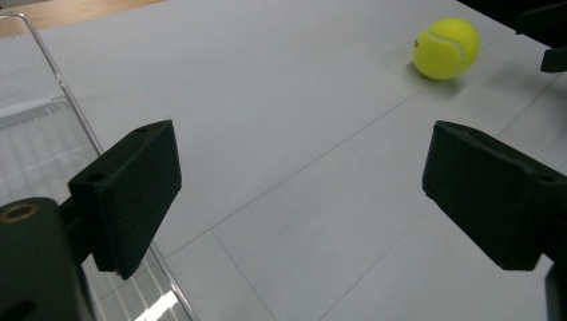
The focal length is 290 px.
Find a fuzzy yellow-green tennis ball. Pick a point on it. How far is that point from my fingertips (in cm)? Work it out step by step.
Where the fingertips would meet: pixel (296, 148), depth ≈ 10.8 cm
Fuzzy yellow-green tennis ball: pixel (447, 43), depth ≈ 30.3 cm
Ahead = object depth − fingertip depth = 30.3 − 10.8 = 19.5 cm
Right of the fingertips ≈ 16.8 cm
Down from the fingertips ≈ -11.9 cm
Straight-line distance = √(ahead² + right² + down²) = √(19.5² + 16.8² + (-11.9)²) = 28.4 cm
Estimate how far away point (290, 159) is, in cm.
25.0
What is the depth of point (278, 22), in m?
0.378
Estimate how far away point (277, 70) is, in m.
0.320
